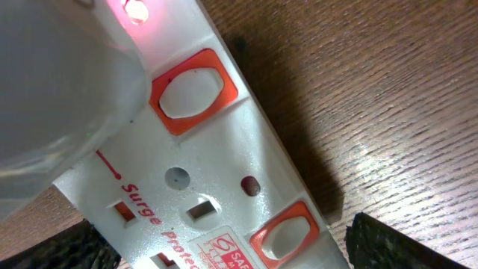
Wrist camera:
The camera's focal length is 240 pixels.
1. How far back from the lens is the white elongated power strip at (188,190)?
7.1 cm
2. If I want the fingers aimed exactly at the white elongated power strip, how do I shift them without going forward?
Left: 1.4 cm, then up: 2.7 cm
